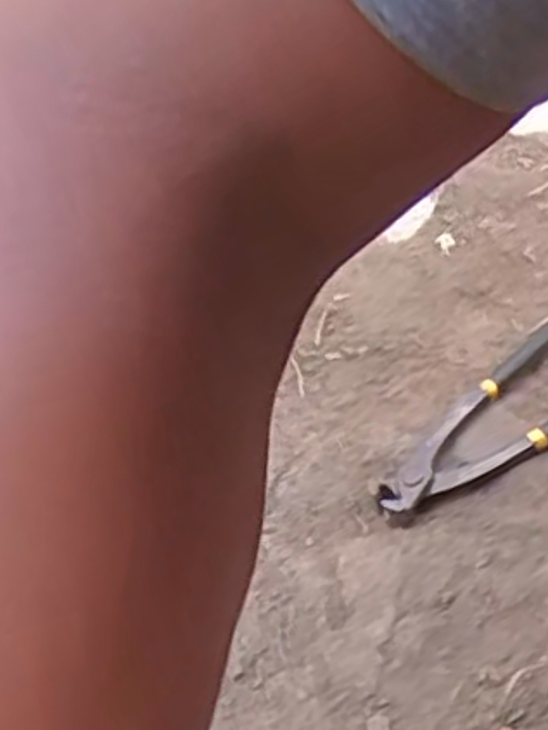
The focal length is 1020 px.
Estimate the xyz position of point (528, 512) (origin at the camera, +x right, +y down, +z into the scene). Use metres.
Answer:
(0.155, 0.090, 0.605)

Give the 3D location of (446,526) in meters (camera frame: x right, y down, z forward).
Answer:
(0.105, 0.098, 0.606)

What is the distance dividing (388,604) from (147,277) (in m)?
0.460

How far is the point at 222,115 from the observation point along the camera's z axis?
158mm

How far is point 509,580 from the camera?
580mm

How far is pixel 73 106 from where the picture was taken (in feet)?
0.517

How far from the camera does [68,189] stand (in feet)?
0.512

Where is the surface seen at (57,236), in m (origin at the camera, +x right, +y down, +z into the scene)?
(-0.031, -0.019, 0.154)

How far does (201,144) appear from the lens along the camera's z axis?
0.519 ft

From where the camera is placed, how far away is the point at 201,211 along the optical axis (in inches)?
6.23

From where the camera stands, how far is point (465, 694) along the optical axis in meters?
0.548

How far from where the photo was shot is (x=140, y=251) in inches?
6.08

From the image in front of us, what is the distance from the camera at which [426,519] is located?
0.608m

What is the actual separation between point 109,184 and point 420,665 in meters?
0.461
